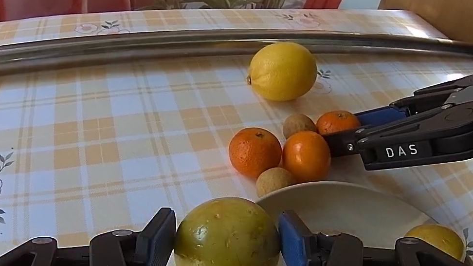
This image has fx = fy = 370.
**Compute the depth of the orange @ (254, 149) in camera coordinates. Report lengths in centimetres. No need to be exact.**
approximately 25 cm

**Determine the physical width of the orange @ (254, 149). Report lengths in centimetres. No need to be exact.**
approximately 4 cm

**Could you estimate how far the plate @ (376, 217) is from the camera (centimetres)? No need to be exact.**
approximately 23 cm

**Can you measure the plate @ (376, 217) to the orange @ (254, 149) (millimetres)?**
approximately 97 mm

